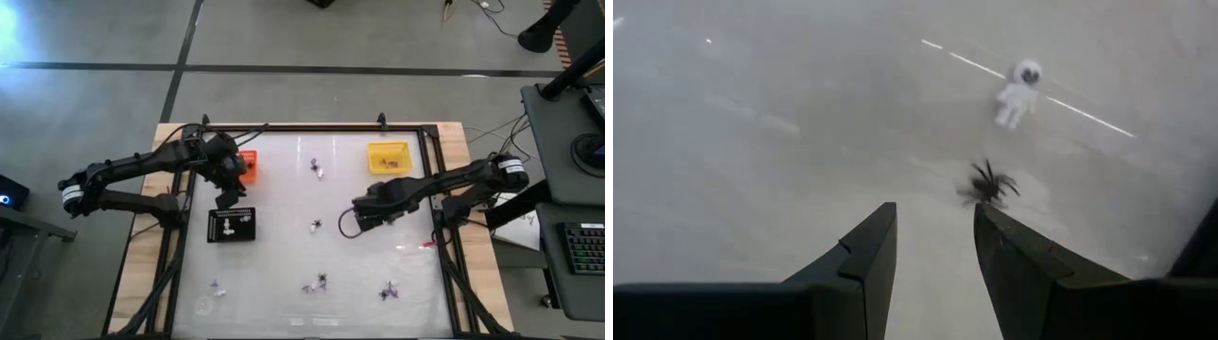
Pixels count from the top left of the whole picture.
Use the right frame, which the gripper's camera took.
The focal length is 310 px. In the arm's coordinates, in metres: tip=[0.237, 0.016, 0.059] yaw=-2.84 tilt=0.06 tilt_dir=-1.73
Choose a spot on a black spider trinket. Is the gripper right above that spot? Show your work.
Black spider trinket: pixel (989, 184)
Spot straight below the gripper: (929, 165)
Error right in the image ≈ 0.035 m
Error up in the image ≈ -0.012 m
Image right, in the arm's axes = (cos(yaw), sin(yaw)) = (cos(-2.84), sin(-2.84)) = (-0.955, -0.297)
Image up, in the arm's axes = (-sin(yaw), cos(yaw)) = (0.297, -0.955)
Move = error right × image right + error up × image up = 0.035 × (-0.955, -0.297) + (-0.012) × (0.297, -0.955) = (-0.037, 0.001) m
Target = tip + move = (0.237, 0.016) + (-0.037, 0.001) = (0.200, 0.017) m
Length of the move = √((-0.037)² + 0.001²) = 0.037 m
Lined up (within 0.02 m)? 0.037 ≥ 0.02, so no
